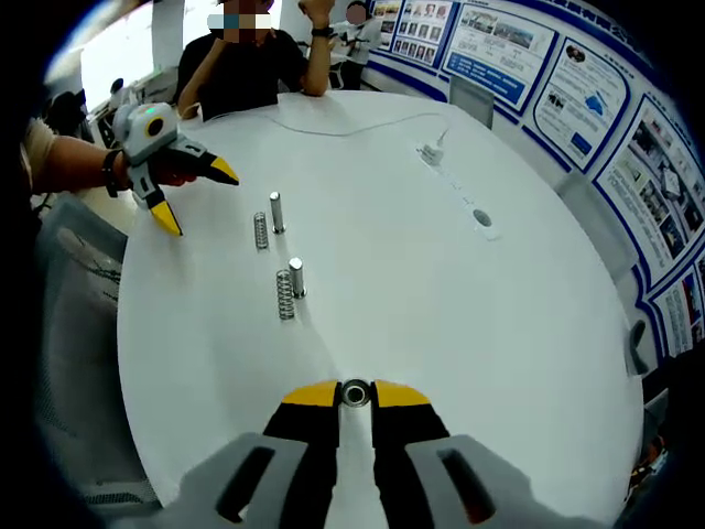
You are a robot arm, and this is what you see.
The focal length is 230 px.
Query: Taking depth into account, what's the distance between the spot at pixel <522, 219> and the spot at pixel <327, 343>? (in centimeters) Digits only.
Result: 47.0
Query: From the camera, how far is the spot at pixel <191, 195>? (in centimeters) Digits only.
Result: 28.9
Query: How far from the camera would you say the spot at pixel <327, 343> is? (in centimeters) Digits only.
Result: 21.9
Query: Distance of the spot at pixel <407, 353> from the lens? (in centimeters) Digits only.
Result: 22.6
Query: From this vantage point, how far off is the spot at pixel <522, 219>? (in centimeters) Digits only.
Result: 40.5
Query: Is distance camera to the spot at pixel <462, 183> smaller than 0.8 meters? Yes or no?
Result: yes
